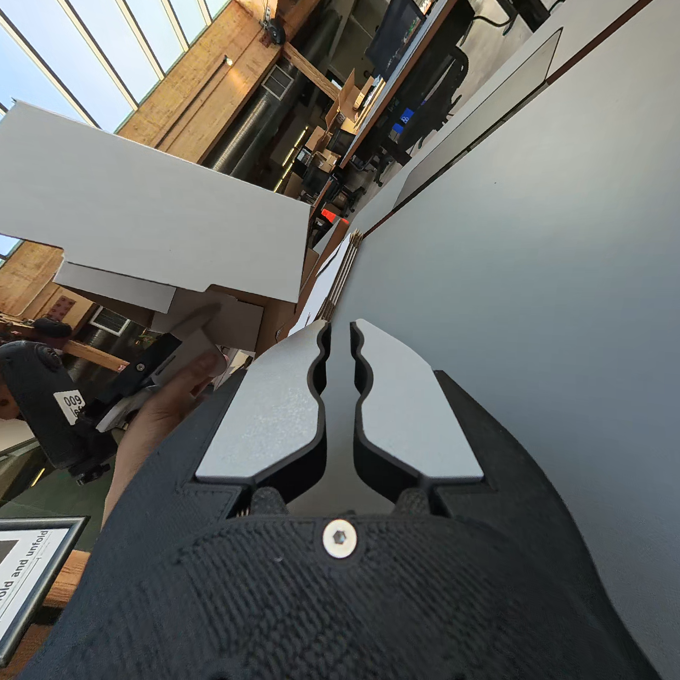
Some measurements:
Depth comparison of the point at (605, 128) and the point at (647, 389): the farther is the point at (605, 128).
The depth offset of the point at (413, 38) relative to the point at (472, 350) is 175 centimeters.
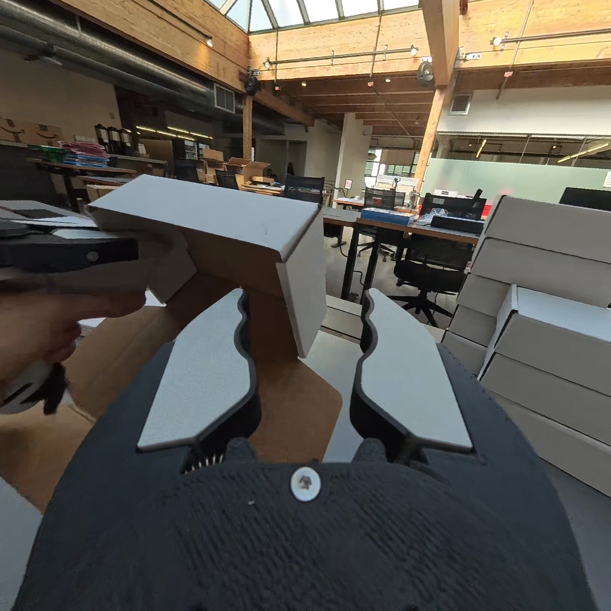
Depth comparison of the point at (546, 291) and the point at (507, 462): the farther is the point at (546, 291).
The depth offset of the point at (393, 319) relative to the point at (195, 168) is -489 centimeters.
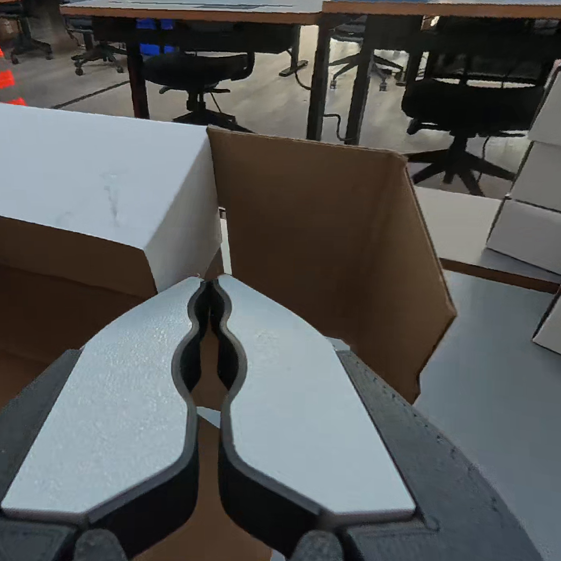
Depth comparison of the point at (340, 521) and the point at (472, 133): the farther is the point at (472, 133).
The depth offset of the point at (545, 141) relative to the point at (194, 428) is 32 centimeters.
